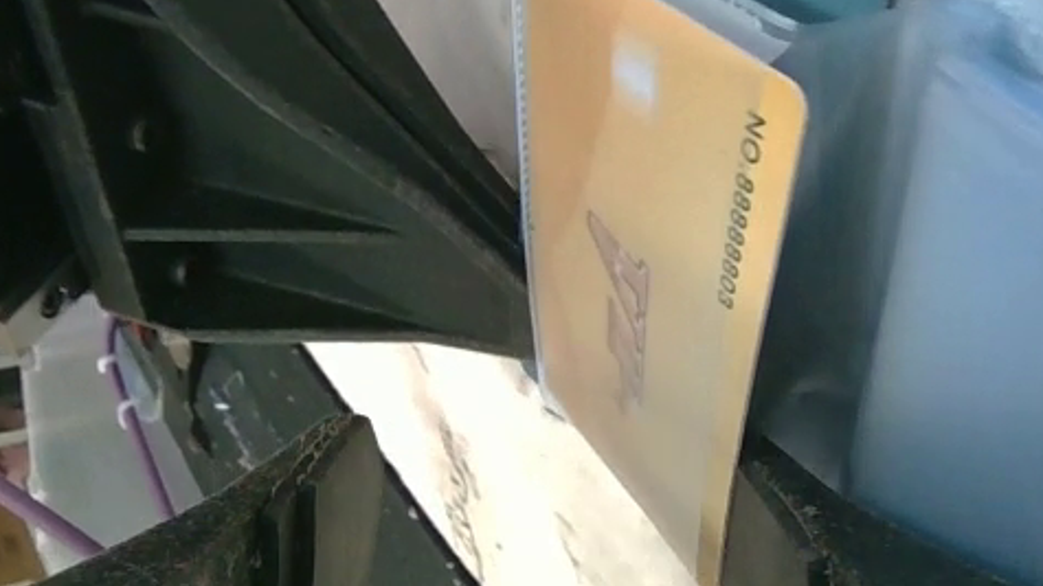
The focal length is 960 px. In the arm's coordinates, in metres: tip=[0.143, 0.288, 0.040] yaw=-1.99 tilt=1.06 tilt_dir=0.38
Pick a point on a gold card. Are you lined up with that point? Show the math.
Gold card: pixel (666, 121)
Going straight down, the gripper lands at: (590, 422)
Offset right in the image ≈ 0.034 m
Offset up in the image ≈ 0.048 m
Image right, in the arm's axes = (cos(yaw), sin(yaw)) = (cos(-1.99), sin(-1.99)) = (-0.407, -0.913)
Image up, in the arm's axes = (-sin(yaw), cos(yaw)) = (0.913, -0.407)
Move = offset right × image right + offset up × image up = 0.034 × (-0.407, -0.913) + 0.048 × (0.913, -0.407) = (0.030, -0.051) m
Target = tip + move = (0.143, 0.288) + (0.030, -0.051) = (0.173, 0.237) m
Length of the move = √(0.030² + (-0.051)²) = 0.059 m
Lined up (within 0.02 m)? 0.059 ≥ 0.02, so no
